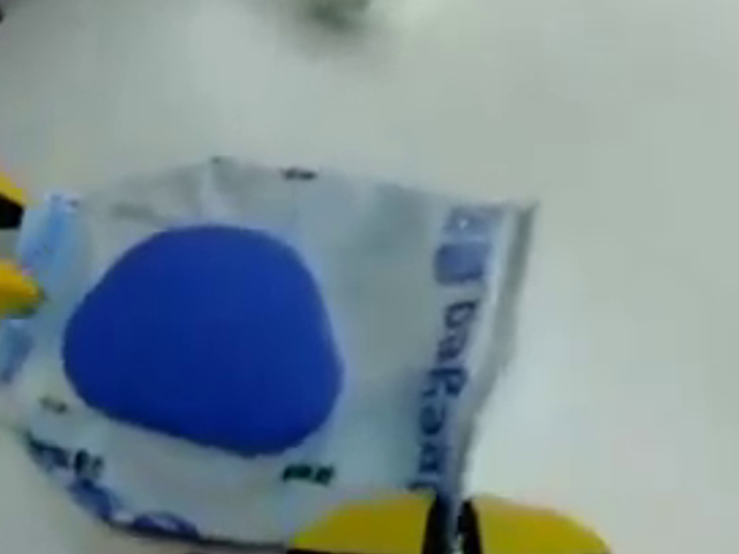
I want to know how far the surface at (293, 364) is from the surface at (80, 1).
=> 39.3cm.
For the surface at (154, 113) and the surface at (661, 20), how much farther from the camera is the first?
=> 5.4cm.
So is the surface at (80, 1) further from the camera than 90cm, would you say? Yes or no?
=> No.
How far back from the surface at (737, 514) is the surface at (293, 364) along the optical axis?
=> 4.8cm.
Need depth of the surface at (372, 489) from the camera.
=> 14.7cm.
how far away is the surface at (574, 320) from the camera in this shot
=> 16.1cm.
